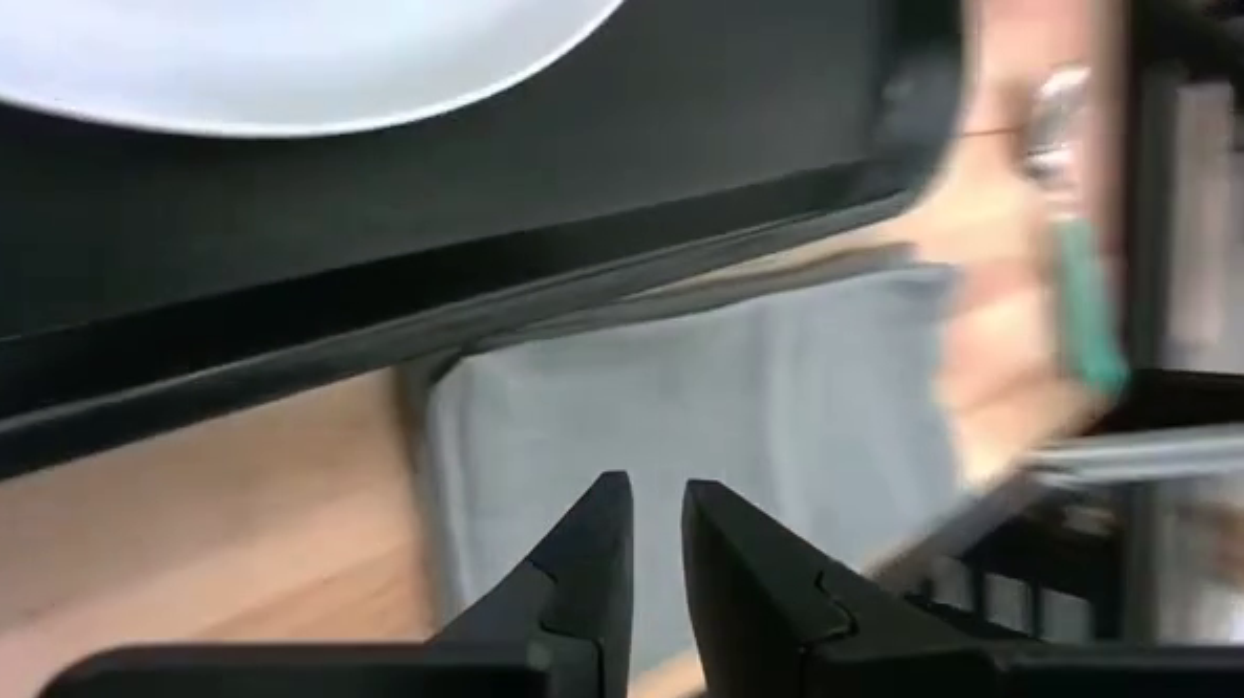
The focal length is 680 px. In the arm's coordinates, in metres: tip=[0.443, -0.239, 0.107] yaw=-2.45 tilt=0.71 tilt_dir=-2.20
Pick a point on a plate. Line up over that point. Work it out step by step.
Plate: pixel (248, 70)
Where the gripper would land: (375, 391)
Error right in the picture ≈ -0.030 m
Error up in the picture ≈ 0.081 m
Picture right, in the arm's axes = (cos(yaw), sin(yaw)) = (cos(-2.45), sin(-2.45)) = (-0.770, -0.638)
Picture up, in the arm's axes = (-sin(yaw), cos(yaw)) = (0.638, -0.770)
Move = error right × picture right + error up × picture up = -0.030 × (-0.770, -0.638) + 0.081 × (0.638, -0.770) = (0.075, -0.043) m
Goal = tip + move = (0.443, -0.239) + (0.075, -0.043) = (0.518, -0.282) m
Distance to move = √(0.075² + (-0.043)²) = 0.086 m
Lined up before moving (within 0.02 m)? 0.086 ≥ 0.02, so no
